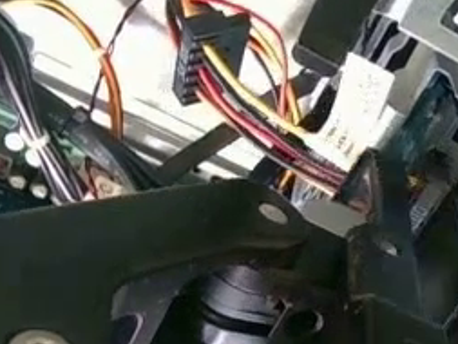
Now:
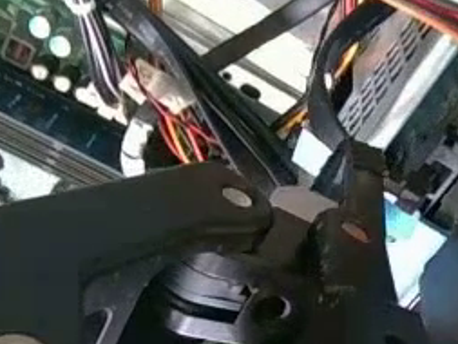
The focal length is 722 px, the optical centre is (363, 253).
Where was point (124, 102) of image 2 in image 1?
hidden
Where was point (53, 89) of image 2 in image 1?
[31, 196]
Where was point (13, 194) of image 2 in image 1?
hidden
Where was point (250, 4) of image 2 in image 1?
hidden
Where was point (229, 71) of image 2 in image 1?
[198, 165]
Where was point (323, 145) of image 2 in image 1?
hidden
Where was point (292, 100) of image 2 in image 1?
hidden
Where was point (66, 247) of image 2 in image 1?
on the gripper
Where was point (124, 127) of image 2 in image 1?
hidden
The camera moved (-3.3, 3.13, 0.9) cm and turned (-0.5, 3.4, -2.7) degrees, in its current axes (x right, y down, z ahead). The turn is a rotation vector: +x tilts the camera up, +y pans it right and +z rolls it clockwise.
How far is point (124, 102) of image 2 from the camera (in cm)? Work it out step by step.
In image 1: hidden, so can't triangulate
Depth ≈ 24.6 cm
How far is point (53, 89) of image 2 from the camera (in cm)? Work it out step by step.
In image 1: (31, 196)
Lens distortion: small
Corrected for the turn = (31, 196) rotated by (0.5, -3.4, 2.7) degrees = (-19, 171)
Shift in y = 171 - 89 = 82 px
Pixels from centre = 171 - 253 = -82 px
Depth = (focal length × move down - pixels from centre × move ahead) / shift = (722 × 3.13 - (-82) × 0.9) / 82 = (2259.86 - (-73.8)) / 82 = 2333.66 / 82 = 28.5 cm
